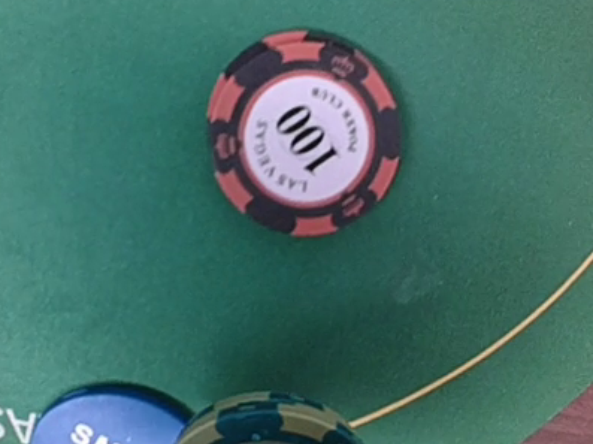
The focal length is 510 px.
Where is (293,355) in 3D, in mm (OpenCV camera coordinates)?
(-1, 31, 117)

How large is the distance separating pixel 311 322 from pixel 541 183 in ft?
0.220

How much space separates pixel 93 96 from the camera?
10.1cm

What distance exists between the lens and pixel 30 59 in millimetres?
97

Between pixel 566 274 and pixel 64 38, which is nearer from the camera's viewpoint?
pixel 64 38

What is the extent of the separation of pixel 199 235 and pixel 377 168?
0.041m

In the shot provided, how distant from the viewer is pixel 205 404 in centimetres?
11.6

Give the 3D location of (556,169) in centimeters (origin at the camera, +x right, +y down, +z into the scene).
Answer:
(6.7, -1.3, 11.8)

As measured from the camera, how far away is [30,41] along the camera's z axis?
3.79 inches

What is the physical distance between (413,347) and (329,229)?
0.130ft

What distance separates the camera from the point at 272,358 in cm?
11.6

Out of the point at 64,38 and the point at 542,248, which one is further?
the point at 542,248

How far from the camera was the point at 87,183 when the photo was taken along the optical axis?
104mm

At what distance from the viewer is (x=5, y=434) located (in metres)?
0.111

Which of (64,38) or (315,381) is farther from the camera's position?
(315,381)

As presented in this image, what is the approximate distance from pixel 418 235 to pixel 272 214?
3.6cm

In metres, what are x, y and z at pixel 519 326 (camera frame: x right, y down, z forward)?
(0.059, 0.028, 0.124)

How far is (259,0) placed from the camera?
102 millimetres

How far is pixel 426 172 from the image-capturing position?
11.3 centimetres
